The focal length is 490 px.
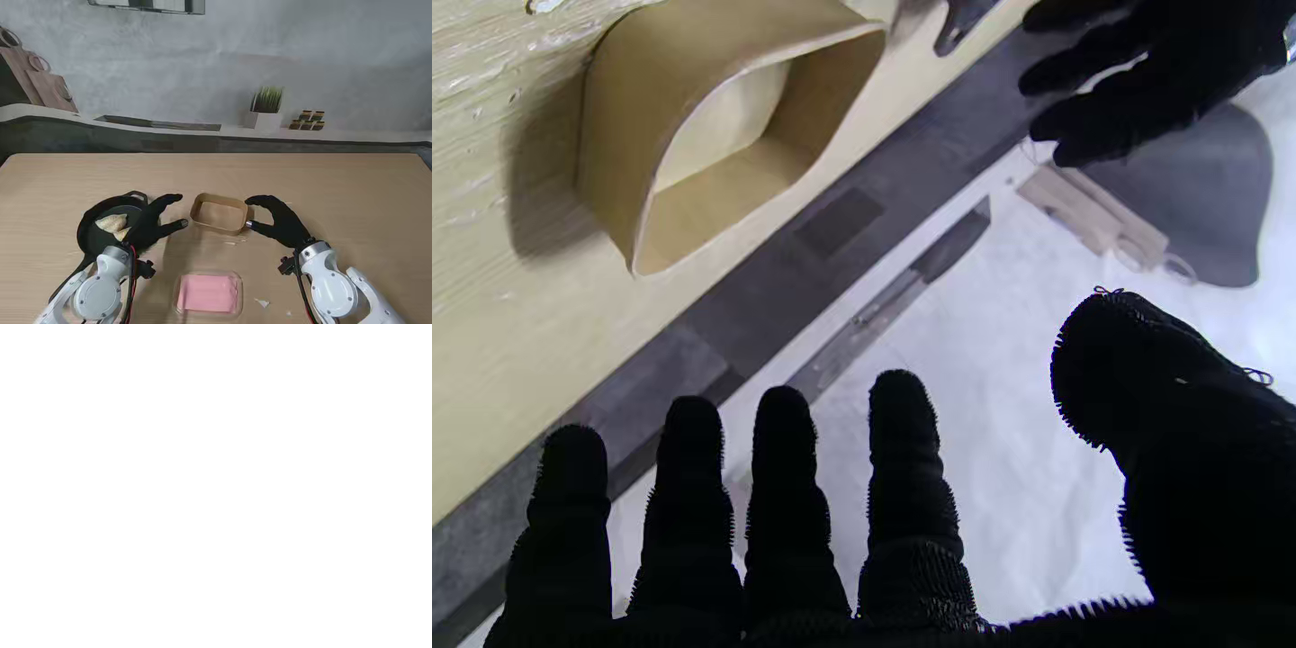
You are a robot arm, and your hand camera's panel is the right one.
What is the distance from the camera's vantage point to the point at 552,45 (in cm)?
14.3

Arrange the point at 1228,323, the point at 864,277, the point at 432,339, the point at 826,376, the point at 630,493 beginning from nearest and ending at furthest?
1. the point at 432,339
2. the point at 630,493
3. the point at 826,376
4. the point at 864,277
5. the point at 1228,323

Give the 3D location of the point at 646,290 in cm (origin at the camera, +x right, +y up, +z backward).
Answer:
(-16.3, 2.5, -35.2)

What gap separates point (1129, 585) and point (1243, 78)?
459 mm

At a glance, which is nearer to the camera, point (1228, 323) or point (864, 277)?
point (864, 277)

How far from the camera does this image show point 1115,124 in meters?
0.258

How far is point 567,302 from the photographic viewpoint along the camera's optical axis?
0.266m

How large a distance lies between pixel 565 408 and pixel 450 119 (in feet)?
1.063

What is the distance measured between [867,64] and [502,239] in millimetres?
208

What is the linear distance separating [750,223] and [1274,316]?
770 millimetres

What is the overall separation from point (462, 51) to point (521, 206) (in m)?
0.073

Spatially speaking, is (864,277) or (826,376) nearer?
(826,376)

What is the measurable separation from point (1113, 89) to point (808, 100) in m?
0.162

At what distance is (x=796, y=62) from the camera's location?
0.929 ft

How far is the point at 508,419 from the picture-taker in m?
0.313

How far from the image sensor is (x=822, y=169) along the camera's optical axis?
0.517 meters

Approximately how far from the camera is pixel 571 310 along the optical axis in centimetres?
27.7

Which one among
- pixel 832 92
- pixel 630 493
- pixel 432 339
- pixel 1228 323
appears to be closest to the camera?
pixel 432 339

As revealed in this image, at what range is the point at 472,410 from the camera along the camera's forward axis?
0.264 metres

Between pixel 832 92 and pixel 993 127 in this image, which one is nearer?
pixel 832 92

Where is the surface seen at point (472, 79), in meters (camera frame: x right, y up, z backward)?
(-0.112, 0.070, -0.128)

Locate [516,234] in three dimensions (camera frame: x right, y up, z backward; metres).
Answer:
(-0.145, 0.037, -0.190)

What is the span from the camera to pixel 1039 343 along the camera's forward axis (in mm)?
602
